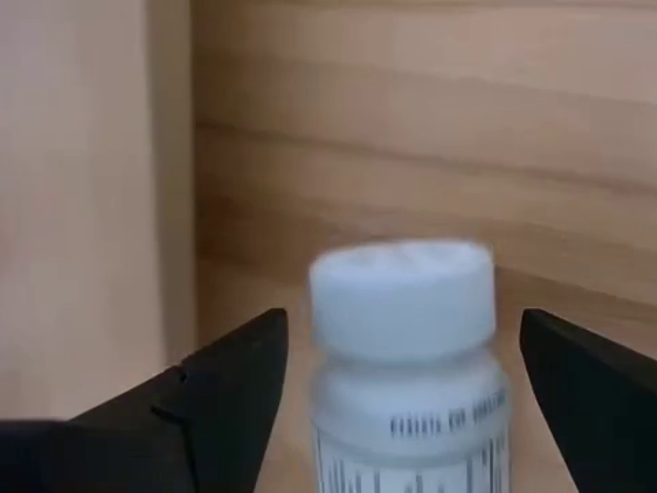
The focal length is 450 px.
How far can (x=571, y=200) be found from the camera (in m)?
0.105

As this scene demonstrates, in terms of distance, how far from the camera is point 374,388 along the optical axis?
0.097 meters

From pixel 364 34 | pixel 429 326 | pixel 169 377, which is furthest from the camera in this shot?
pixel 364 34

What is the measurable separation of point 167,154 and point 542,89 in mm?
90

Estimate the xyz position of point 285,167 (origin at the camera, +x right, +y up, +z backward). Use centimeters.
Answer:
(-1.3, 2.5, -14.1)

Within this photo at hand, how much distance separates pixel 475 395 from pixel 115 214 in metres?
0.096

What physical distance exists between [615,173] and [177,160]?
0.104 m

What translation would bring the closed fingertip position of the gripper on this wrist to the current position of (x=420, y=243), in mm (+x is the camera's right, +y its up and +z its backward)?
(5, 20, -12)

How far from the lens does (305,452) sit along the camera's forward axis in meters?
0.171

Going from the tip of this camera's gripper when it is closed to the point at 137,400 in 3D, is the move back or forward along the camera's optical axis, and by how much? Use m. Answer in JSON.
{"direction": "back", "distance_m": 0.043}

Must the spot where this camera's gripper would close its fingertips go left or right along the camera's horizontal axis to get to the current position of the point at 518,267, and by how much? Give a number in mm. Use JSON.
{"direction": "right", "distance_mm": 31}

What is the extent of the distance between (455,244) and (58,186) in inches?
4.14

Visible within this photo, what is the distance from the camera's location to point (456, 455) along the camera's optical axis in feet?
0.302

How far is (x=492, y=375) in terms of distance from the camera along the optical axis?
99 millimetres

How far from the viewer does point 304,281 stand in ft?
0.491

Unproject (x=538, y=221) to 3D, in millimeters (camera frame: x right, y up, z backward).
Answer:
(54, 7, -110)

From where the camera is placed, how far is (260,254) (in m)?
0.155

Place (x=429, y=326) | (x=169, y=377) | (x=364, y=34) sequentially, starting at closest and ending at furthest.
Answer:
(x=169, y=377)
(x=429, y=326)
(x=364, y=34)

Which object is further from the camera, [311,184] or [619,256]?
[311,184]

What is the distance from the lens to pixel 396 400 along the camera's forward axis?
9.4 cm

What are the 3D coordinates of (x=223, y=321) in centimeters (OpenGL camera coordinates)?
(-3.9, -2.8, -17.2)

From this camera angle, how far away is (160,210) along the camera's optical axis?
4.35 inches

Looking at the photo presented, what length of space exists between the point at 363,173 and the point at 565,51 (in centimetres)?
5.9

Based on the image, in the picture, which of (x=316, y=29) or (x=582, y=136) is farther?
(x=316, y=29)

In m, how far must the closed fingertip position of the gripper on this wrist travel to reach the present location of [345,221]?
0.042

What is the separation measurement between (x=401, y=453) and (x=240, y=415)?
1.45 inches

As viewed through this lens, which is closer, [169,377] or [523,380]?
[169,377]
